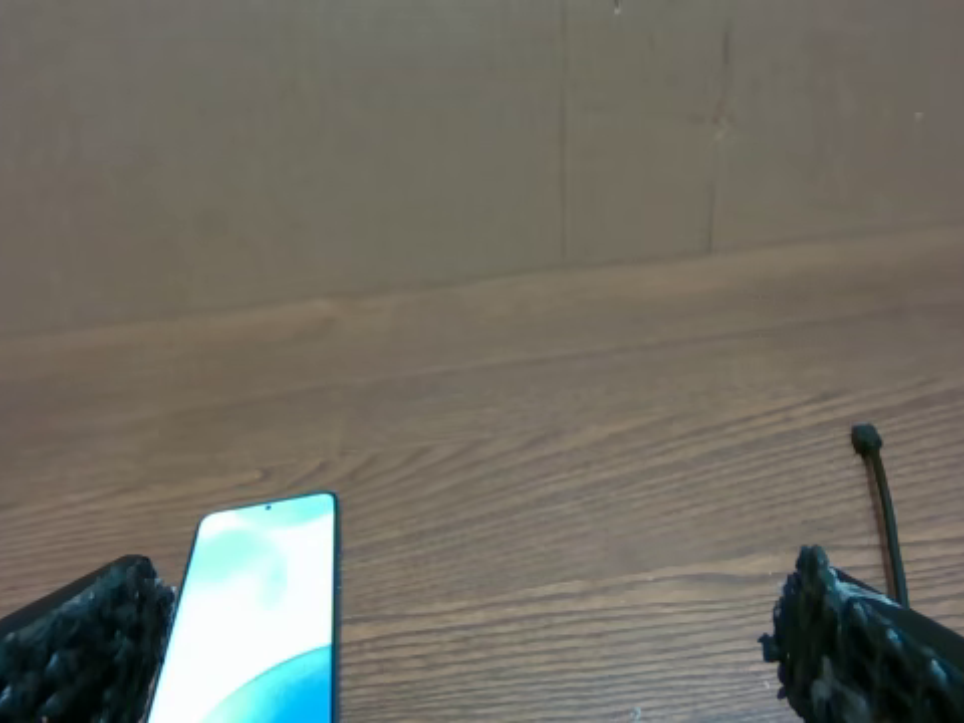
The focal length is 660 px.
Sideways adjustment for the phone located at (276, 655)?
3 inches to the left
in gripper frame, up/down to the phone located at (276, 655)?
6 inches down
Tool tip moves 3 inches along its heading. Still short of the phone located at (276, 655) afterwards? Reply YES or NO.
YES
